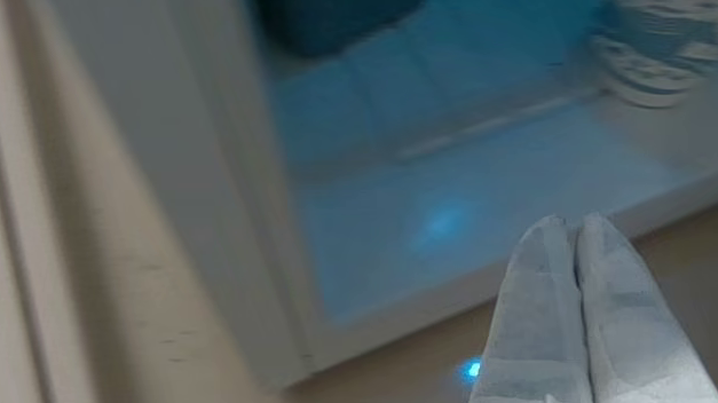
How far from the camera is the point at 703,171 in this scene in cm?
32.8

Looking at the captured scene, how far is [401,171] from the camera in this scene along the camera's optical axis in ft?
1.097

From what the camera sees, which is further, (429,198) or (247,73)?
(429,198)

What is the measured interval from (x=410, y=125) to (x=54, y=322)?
0.567ft

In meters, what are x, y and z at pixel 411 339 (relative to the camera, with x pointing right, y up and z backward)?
(0.025, -0.064, -0.346)

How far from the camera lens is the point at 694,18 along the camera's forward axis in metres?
0.282

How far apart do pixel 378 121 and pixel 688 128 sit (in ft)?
0.478

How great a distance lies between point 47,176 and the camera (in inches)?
15.92

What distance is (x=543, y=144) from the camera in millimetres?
337

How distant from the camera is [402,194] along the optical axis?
12.91 inches

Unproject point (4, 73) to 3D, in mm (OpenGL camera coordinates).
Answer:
(-178, 63, -437)

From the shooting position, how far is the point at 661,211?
33.6 cm

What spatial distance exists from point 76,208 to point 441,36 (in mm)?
196

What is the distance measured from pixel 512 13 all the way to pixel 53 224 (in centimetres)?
24.0

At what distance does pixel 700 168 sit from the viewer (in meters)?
0.328

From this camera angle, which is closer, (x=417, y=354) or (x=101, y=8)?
(x=101, y=8)

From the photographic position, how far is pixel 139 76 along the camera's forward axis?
0.170m

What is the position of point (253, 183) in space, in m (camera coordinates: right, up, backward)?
(-0.027, 0.004, -0.210)

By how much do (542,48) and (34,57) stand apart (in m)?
0.279

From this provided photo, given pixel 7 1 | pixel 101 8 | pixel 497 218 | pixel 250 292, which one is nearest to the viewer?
pixel 101 8

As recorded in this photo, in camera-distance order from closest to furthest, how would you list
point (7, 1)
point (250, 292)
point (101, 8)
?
point (101, 8) → point (250, 292) → point (7, 1)

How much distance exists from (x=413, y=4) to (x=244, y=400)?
0.200 m

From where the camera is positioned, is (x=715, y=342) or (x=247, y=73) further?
(x=715, y=342)
